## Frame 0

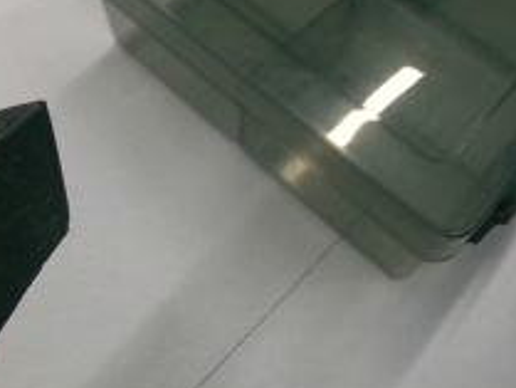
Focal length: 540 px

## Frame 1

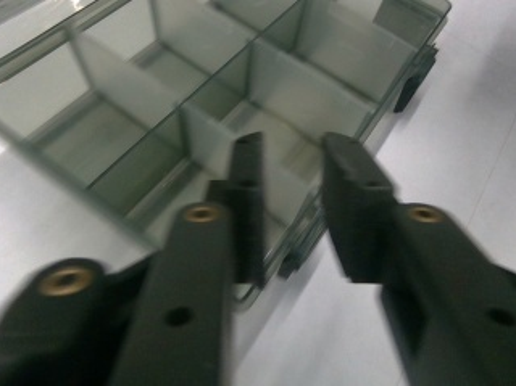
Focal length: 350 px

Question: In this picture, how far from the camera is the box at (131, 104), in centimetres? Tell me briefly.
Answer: 16.7 cm, roughly.

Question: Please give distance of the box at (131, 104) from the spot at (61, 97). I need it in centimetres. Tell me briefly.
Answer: Approximately 4.2 cm.

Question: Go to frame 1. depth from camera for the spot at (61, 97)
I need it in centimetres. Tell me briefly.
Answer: It's about 18.0 cm away.

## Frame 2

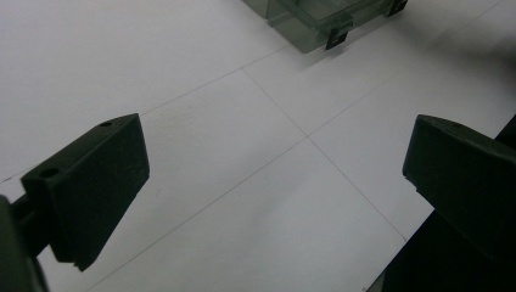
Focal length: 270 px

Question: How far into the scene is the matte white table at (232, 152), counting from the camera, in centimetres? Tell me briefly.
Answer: It's about 20.7 cm away.

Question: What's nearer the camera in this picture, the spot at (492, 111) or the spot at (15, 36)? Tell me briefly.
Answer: Looks like the spot at (15, 36).

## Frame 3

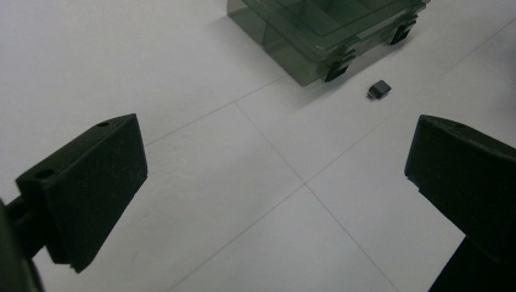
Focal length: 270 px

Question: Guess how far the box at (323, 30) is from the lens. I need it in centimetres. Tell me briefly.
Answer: Around 23.1 cm.

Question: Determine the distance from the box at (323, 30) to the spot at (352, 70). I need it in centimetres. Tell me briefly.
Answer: Straight line: 6.7 cm.

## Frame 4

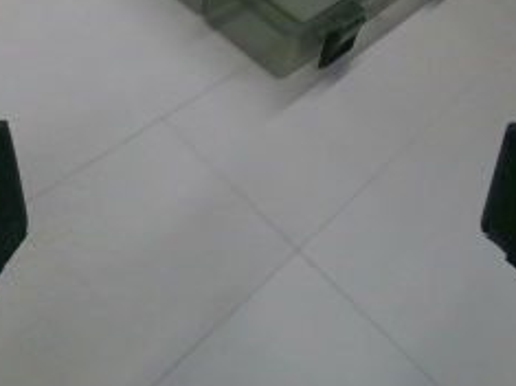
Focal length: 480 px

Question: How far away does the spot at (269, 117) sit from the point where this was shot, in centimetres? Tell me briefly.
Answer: Depth: 24.8 cm.

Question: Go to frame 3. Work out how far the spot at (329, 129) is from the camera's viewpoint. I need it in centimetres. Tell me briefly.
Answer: Maybe 23.4 cm.

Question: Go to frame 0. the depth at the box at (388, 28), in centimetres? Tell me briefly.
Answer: Estimated at 14.4 cm.

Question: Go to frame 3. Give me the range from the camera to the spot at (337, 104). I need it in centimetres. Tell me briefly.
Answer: Maybe 25.1 cm.

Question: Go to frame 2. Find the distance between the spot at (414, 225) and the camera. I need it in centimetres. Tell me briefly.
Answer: Maybe 19.9 cm.

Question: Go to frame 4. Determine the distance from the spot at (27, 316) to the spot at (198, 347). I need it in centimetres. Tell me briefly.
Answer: They're about 6.6 cm apart.

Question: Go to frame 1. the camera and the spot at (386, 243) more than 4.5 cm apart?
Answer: Yep

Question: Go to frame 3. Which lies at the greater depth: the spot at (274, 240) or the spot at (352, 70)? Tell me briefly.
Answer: That would be the spot at (352, 70).

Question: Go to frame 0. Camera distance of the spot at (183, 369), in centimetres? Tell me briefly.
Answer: Estimated at 14.6 cm.

